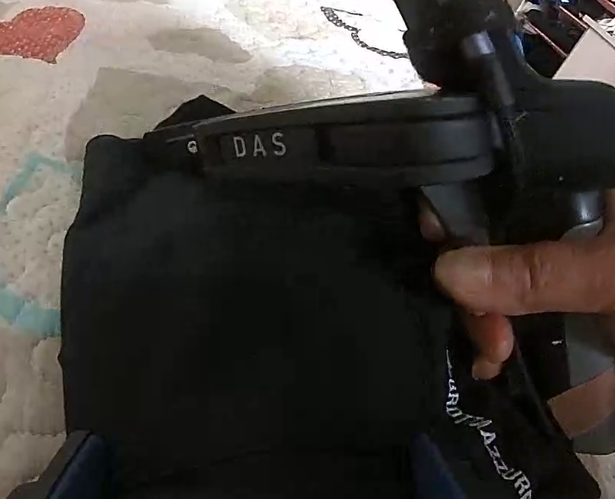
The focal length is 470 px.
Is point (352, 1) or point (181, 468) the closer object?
point (181, 468)

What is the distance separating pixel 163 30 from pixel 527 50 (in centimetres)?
209.8

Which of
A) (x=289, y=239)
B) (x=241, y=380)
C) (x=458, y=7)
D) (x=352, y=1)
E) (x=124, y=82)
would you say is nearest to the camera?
(x=458, y=7)

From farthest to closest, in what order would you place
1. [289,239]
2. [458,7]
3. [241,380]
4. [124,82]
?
[124,82] > [289,239] > [241,380] > [458,7]

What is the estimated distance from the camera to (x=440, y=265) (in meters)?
0.133

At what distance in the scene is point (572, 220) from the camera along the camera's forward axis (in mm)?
104

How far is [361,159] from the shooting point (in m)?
0.105

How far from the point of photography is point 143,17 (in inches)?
11.99

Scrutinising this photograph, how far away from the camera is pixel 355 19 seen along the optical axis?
1.438ft

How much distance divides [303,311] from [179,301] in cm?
3.7

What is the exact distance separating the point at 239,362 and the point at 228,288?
0.024m

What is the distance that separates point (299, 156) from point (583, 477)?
6.62 inches

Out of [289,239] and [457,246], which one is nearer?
[457,246]

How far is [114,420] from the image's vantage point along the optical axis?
0.376ft

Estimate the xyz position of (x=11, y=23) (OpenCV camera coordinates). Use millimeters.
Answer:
(-194, -164, 250)

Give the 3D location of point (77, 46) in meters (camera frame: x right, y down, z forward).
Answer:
(-0.138, -0.132, 0.251)

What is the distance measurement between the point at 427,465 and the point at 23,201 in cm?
17.1

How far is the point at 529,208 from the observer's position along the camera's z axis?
105mm

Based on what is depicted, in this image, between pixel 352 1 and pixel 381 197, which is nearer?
pixel 381 197

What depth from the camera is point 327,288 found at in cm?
14.4

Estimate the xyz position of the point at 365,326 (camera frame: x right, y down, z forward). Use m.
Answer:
(0.018, 0.023, 0.139)

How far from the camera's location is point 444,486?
92 millimetres

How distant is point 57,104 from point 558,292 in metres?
0.231
